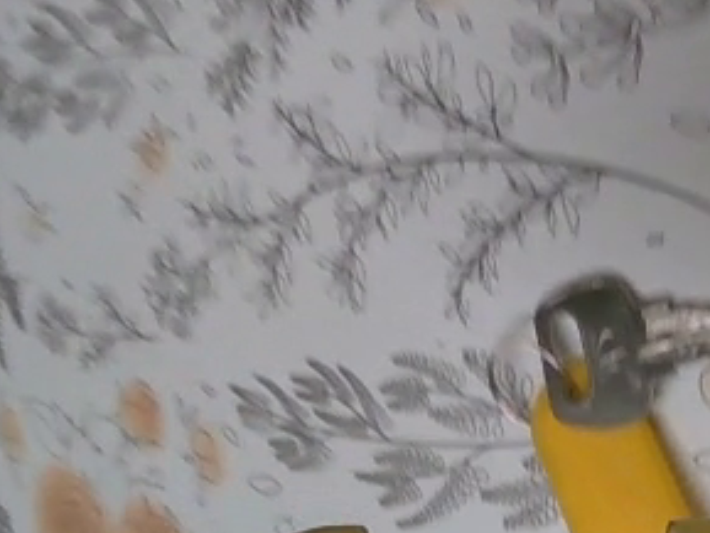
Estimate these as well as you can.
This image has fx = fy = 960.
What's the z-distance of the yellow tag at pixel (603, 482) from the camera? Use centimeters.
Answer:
approximately 15.8 cm
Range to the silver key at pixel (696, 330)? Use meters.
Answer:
approximately 0.147 m
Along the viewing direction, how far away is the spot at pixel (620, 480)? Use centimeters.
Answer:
approximately 15.6 cm
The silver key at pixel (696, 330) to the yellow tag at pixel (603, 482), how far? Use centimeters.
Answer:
approximately 3.1 cm
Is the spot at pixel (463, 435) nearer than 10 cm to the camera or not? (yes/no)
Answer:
no
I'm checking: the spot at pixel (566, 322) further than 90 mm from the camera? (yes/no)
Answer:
yes
